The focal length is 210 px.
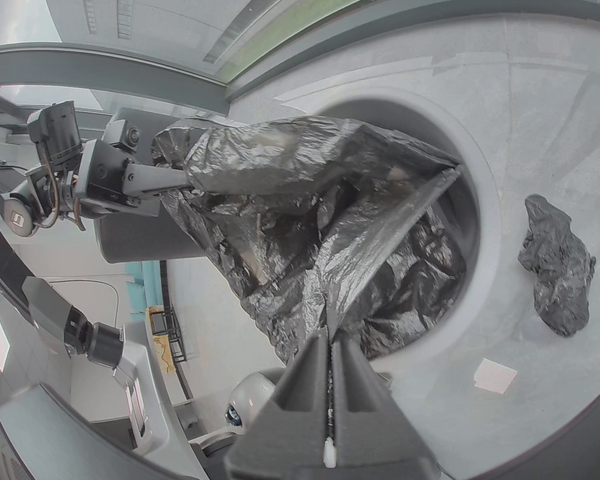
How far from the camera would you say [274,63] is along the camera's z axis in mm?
567

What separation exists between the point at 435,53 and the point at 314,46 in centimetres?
33.5

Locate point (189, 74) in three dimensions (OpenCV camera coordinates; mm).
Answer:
(-571, -788, 786)

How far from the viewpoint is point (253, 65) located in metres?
0.69

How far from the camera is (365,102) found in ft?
0.45

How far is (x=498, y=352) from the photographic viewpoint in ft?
0.72

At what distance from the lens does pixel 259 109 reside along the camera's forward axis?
2.324 ft

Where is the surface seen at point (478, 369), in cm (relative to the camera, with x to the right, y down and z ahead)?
(28.6, 22.5, 24.3)

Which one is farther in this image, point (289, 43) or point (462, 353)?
point (289, 43)

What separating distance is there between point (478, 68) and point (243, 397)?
27.88 inches

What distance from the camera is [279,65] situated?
0.56 m

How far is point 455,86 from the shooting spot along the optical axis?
8.99 inches

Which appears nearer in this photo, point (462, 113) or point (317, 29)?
point (462, 113)

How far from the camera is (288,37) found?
0.49 meters

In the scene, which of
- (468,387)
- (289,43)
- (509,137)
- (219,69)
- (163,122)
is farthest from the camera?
(219,69)

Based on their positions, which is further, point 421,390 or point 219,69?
point 219,69

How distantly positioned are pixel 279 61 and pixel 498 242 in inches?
30.04

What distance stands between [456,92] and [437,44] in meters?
0.11

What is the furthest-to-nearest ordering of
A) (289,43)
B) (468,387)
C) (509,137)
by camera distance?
(289,43) → (468,387) → (509,137)

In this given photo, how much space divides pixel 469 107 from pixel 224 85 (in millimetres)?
1101

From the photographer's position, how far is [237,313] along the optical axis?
1033 millimetres

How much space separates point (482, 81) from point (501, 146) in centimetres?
11.4

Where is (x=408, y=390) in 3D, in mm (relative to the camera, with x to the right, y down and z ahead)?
(211, 314, 344)
